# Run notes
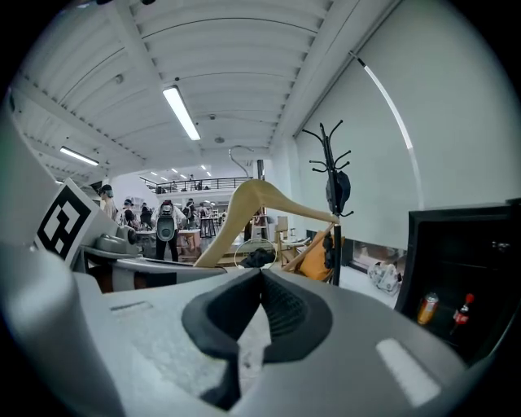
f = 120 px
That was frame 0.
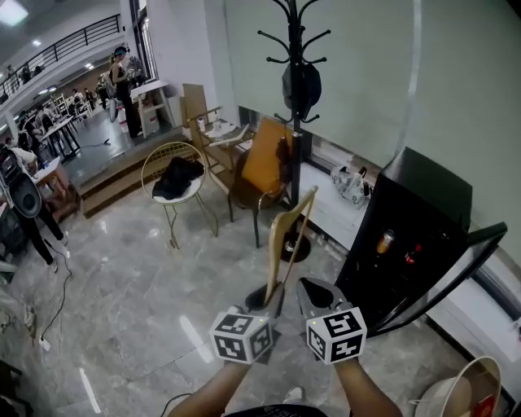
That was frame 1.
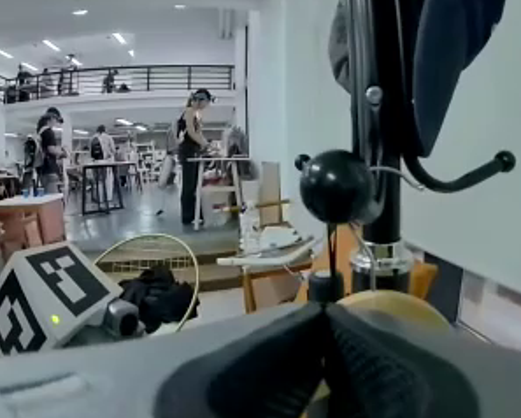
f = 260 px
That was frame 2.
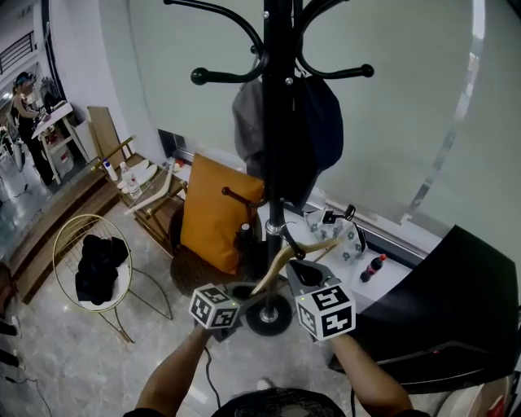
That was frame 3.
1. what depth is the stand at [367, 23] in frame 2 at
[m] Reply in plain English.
The range from the camera to the stand at [367, 23] in frame 2 is 0.15 m.
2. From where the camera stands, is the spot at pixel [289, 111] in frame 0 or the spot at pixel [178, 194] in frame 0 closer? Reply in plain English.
Weighing the spot at pixel [289, 111] in frame 0 against the spot at pixel [178, 194] in frame 0 for camera distance, the nearer is the spot at pixel [289, 111] in frame 0.
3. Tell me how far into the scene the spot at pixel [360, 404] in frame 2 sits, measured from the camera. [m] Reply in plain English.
The z-distance from the camera to the spot at pixel [360, 404] in frame 2 is 0.08 m.
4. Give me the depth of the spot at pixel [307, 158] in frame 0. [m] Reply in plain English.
The estimated depth of the spot at pixel [307, 158] in frame 0 from the camera is 1.95 m.
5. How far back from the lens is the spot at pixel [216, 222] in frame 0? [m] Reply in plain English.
In camera coordinates, the spot at pixel [216, 222] in frame 0 has a depth of 4.47 m.
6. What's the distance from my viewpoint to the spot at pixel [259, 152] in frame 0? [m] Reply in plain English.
Relative to the camera, the spot at pixel [259, 152] in frame 0 sits at a depth of 3.29 m.
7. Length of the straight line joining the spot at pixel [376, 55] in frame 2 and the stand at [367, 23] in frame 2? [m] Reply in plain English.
The distance of the spot at pixel [376, 55] in frame 2 from the stand at [367, 23] in frame 2 is about 0.03 m.
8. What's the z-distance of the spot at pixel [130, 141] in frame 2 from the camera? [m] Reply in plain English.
Measured from the camera, the spot at pixel [130, 141] in frame 2 is 4.04 m away.
